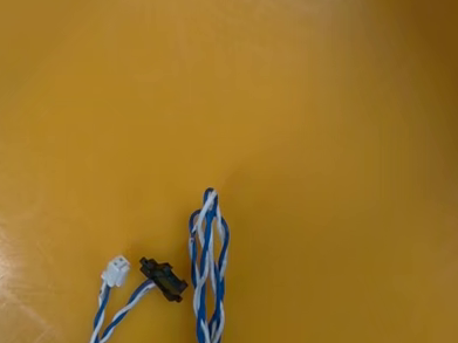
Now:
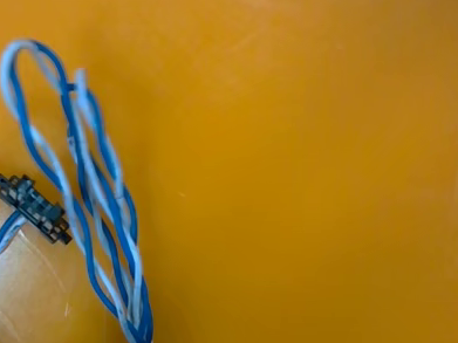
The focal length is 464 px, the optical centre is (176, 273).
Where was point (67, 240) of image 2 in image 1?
[179, 300]
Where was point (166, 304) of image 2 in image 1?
[233, 342]
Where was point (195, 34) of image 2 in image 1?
[267, 184]
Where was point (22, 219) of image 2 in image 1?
[152, 285]
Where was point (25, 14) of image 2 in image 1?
[169, 166]
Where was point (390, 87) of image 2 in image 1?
[379, 221]
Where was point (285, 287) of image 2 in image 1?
[308, 335]
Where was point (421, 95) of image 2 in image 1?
[396, 226]
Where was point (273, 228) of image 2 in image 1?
[304, 299]
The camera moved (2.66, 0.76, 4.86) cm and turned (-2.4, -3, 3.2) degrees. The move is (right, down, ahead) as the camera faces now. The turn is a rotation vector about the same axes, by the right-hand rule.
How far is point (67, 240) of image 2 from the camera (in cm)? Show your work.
Same point in image 1: (179, 300)
Lens distortion: small
Corrected for the turn = (179, 300) rotated by (2.4, 3, -3.2) degrees = (204, 280)
Shift in x = 204 - 67 = 137 px
Pixels from centre = 204 - 176 = 28 px
Depth = (focal length * move right - pixels from centre * move ahead) / shift = (464 * 2.66 - 28 * 4.86) / 137 = (1234.24 - 136.08) / 137 = 1098.16 / 137 = 8.0 cm
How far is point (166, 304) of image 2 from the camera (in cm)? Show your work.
Same point in image 1: (233, 342)
Lens distortion: small
Corrected for the turn = (233, 342) rotated by (2.4, 3, -3.2) degrees = (261, 319)
Shift in x = 261 - 166 = 95 px
Pixels from centre = 261 - 176 = 85 px
Depth = (focal length * move right - pixels from centre * move ahead) / shift = (464 * 2.66 - 85 * 4.86) / 95 = (1234.24 - 413.1) / 95 = 821.14 / 95 = 8.6 cm
